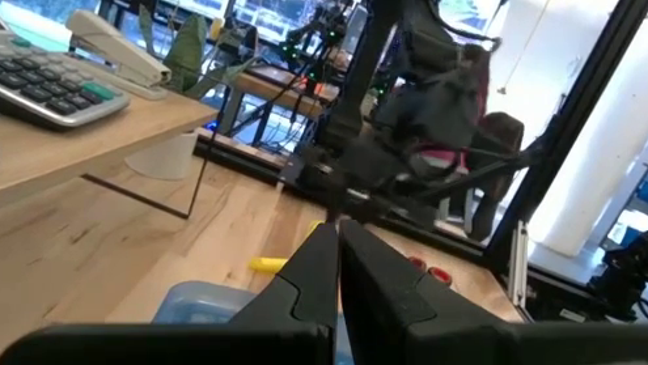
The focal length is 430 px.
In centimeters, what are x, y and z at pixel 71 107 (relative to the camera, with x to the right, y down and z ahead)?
(-17.2, -5.1, 27.5)

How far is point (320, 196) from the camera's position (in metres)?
0.779

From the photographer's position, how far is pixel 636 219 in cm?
363.0

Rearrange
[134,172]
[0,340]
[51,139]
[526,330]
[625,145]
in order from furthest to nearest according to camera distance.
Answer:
[625,145], [134,172], [0,340], [51,139], [526,330]

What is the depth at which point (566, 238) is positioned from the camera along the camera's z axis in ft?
12.444

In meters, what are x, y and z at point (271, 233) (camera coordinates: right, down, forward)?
(-0.075, 0.071, 0.597)

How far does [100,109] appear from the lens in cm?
30.4

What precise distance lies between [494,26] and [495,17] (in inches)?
3.23

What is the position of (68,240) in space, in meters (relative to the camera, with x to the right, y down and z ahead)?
(-0.254, 0.057, 0.406)

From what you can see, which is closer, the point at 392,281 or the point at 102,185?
the point at 392,281

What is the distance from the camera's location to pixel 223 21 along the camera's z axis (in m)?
3.538

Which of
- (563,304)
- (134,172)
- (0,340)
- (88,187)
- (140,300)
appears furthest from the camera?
(563,304)

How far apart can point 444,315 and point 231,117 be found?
7.047 feet

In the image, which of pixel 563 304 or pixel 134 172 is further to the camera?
pixel 563 304

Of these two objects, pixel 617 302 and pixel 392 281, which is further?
pixel 617 302

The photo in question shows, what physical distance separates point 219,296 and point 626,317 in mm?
789

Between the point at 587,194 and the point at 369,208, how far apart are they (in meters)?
3.865

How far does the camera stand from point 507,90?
380.7 centimetres

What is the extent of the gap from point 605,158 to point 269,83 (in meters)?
3.076

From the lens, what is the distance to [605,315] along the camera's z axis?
817 millimetres

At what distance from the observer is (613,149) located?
363.9 centimetres

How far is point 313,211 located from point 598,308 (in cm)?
55.9

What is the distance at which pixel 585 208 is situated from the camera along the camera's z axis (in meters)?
3.729
